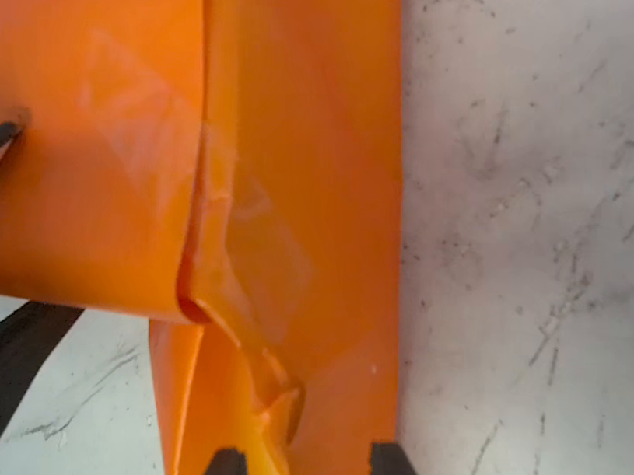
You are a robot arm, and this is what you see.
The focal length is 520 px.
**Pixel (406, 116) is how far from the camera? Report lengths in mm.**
159

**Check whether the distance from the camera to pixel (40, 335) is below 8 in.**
yes

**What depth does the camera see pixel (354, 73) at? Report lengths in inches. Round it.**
5

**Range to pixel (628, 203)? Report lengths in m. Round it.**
0.12

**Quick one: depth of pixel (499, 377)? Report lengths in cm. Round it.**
14

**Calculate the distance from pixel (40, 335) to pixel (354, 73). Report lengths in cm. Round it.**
11

